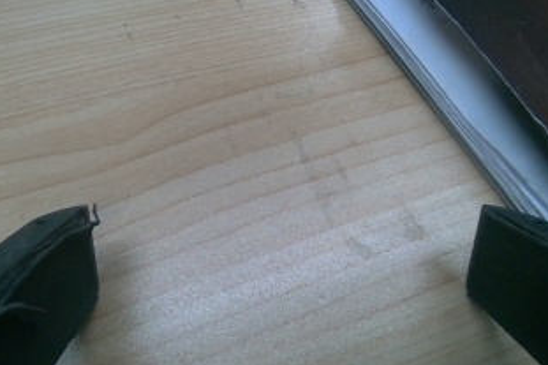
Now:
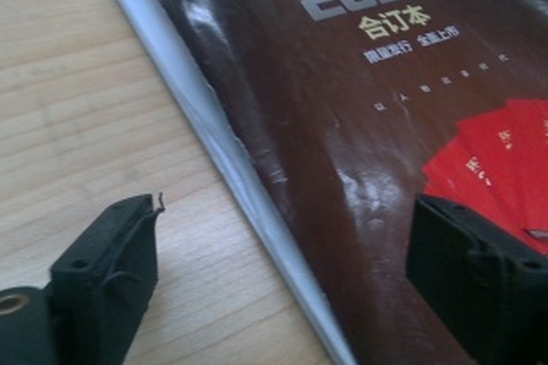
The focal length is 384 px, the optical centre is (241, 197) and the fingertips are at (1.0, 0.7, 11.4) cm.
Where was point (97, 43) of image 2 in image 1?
[344, 62]
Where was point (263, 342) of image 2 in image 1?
out of view
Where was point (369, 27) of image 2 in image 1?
out of view
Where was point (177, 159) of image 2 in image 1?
[467, 213]
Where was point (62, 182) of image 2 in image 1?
[332, 234]
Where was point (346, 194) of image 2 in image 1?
out of view
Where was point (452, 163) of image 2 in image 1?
out of view
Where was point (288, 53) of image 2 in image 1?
out of view
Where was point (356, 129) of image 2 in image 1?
out of view
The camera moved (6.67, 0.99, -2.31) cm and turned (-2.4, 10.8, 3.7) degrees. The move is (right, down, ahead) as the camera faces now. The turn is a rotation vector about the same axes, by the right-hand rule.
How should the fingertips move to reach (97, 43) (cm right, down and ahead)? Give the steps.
Match in image 1: (344, 62)
Lens distortion: small
Corrected for the turn = (344, 62) rotated by (2.4, -10.8, -3.7) degrees = (261, 44)
Disparity in x = 261 - 97 = 164 px
Pixels from centre = 261 - 241 = 20 px
Depth = (focal length * move right - pixels from centre * move ahead) / disparity = (384 * 6.67 - 20 * (-2.31)) / 164 = (2561.28 - (-46.2)) / 164 = 2607.48 / 164 = 15.9 cm
Right of the camera = (x - centre x) * depth / focal length = (97 - 241) * 15.9 / 384 = -6.0 cm
Down from the camera = (y - centre y) * depth / focal length = (43 - 197) * 15.9 / 384 = -6.4 cm
From the fingertips = (right, down, depth) - fingertips = (-6.0, -6.4, 15.9) - (1.0, 0.7, 11.4) = (-7.0, -7.1, 4.5) cm
Would closing now pinch that exact spot? no
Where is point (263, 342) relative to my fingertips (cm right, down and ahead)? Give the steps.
Match in image 1: out of view, so can't triangulate
Depth: about 12.0 cm
Right of the camera = (x - centre x) * depth / focal length = (263 - 241) * 12.0 / 384 = 0.7 cm
Down from the camera = (y - centre y) * depth / focal length = (342 - 197) * 12.0 / 384 = 4.5 cm
From the fingertips = (right, down, depth) - fingertips = (0.7, 4.5, 12.0) - (1.0, 0.7, 11.4) = (-0.3, 3.8, 0.6) cm
Would closing now pinch that exact spot? no
